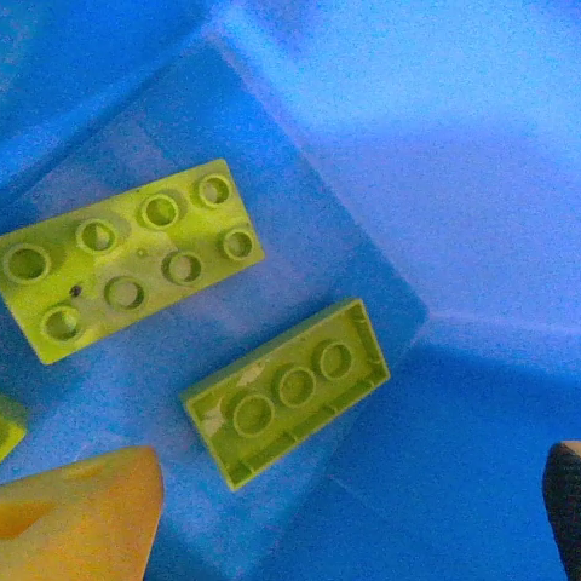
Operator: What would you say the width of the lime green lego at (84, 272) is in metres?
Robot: 0.030
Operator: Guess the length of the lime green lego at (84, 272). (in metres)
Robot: 0.062
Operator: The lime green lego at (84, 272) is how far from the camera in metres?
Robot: 0.115
